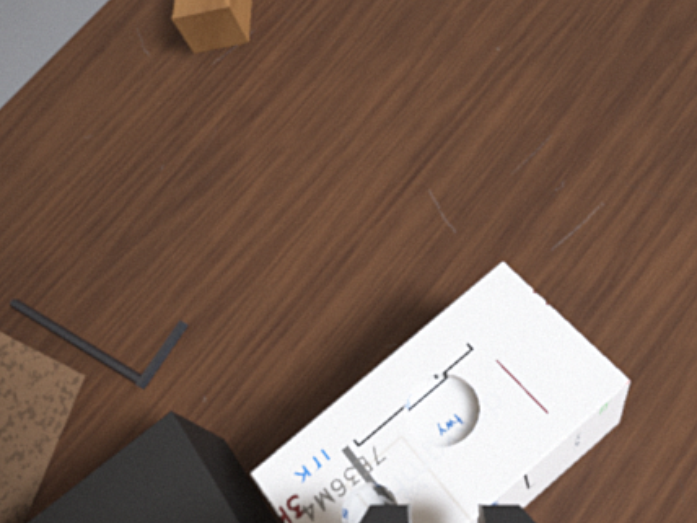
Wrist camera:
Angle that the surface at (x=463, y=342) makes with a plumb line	90°
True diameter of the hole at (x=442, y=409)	0.019 m
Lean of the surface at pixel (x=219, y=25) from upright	0°
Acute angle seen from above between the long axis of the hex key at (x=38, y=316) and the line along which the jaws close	31°
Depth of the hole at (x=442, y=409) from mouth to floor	0.004 m
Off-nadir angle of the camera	32°
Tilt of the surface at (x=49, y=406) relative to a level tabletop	90°
